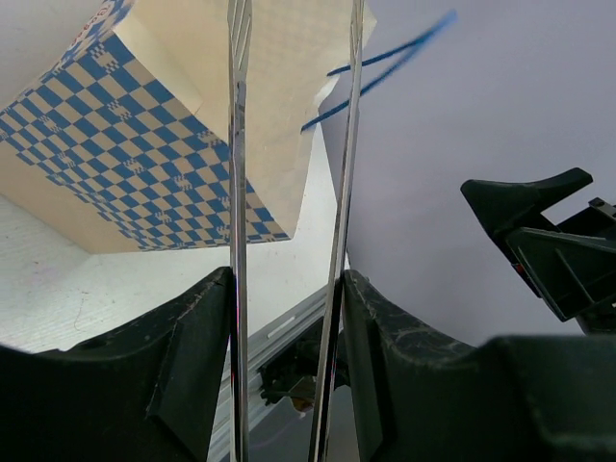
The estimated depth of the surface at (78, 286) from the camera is 39.9 cm.
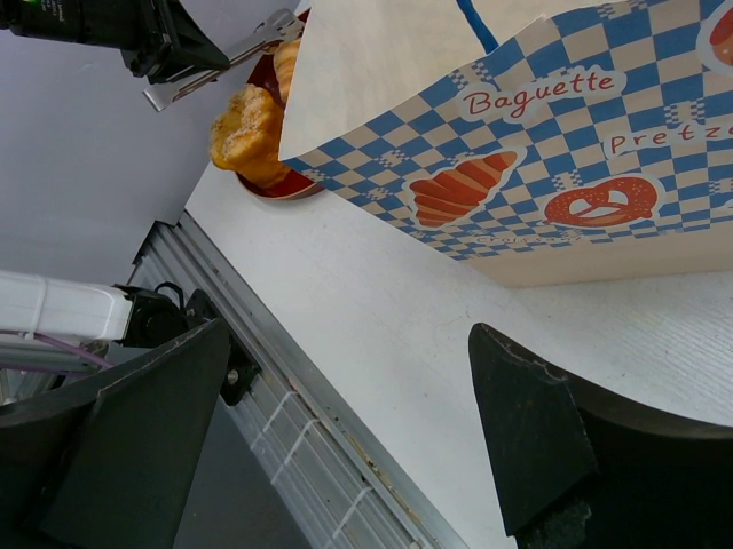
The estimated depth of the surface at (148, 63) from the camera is 48.1 cm.
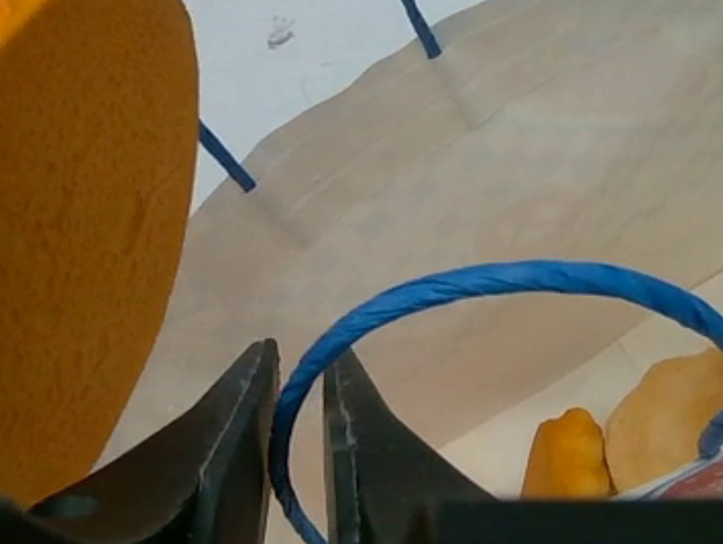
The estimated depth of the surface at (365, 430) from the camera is 9.9 cm.
